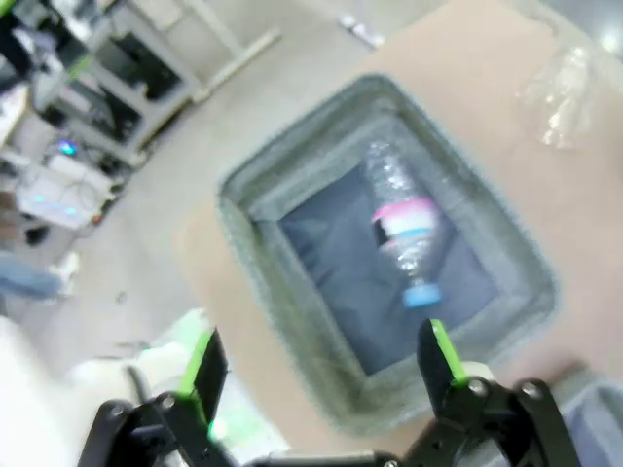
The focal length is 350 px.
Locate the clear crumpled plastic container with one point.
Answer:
(561,92)

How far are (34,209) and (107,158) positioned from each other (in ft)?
1.893

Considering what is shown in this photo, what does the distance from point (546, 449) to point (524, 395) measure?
0.021m

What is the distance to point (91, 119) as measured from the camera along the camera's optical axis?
1658 millimetres

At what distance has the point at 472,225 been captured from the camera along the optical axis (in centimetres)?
33.2

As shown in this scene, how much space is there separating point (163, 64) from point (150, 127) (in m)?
0.368

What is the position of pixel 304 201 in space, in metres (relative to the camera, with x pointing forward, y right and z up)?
(0.411, -0.006, 0.047)

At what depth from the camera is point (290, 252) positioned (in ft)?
1.316

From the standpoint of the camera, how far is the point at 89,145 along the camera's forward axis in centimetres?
181.3

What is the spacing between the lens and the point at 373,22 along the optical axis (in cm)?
153.9

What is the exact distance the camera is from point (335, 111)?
356 mm

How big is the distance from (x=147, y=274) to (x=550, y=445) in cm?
185.2

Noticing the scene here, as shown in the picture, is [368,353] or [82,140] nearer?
[368,353]

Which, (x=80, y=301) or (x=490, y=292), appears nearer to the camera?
(x=490, y=292)

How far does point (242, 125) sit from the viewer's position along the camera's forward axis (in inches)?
65.44

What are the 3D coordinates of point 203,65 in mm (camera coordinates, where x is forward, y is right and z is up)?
(1876, -624, 1051)

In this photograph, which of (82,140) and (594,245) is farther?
(82,140)

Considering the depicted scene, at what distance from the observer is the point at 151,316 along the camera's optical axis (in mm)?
1617
